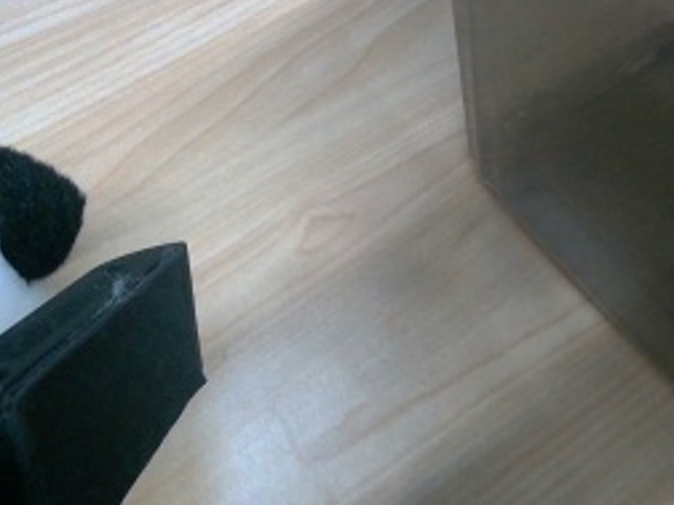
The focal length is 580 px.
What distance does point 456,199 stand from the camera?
0.612 ft

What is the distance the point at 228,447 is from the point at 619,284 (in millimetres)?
114

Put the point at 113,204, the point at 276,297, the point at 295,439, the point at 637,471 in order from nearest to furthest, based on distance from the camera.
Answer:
1. the point at 637,471
2. the point at 295,439
3. the point at 276,297
4. the point at 113,204

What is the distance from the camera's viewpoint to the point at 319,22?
239mm

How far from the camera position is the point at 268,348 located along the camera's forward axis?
0.173 meters

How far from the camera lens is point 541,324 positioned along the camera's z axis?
161 mm

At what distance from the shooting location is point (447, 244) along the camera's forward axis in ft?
0.587

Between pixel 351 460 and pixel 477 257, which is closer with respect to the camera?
pixel 351 460

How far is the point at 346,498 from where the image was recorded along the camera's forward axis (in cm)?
14.9

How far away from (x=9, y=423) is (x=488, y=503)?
4.56 inches

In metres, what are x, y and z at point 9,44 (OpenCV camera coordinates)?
(-0.134, -0.087, 0.262)

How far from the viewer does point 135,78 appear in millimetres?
240

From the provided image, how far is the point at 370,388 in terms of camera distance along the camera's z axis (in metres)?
0.162

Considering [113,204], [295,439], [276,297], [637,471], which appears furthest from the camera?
[113,204]

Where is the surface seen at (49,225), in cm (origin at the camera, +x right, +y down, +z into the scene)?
(-6.3, -0.6, 14.0)

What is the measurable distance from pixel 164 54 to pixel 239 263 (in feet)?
0.349

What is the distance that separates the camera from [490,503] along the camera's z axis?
141mm

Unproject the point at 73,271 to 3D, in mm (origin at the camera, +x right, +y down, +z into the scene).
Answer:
(-83, 6, 199)

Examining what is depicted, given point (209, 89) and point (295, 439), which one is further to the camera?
point (209, 89)

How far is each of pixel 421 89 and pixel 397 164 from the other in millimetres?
35

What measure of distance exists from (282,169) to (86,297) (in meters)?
0.132

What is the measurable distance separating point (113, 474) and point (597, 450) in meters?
0.117

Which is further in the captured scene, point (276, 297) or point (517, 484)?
point (276, 297)
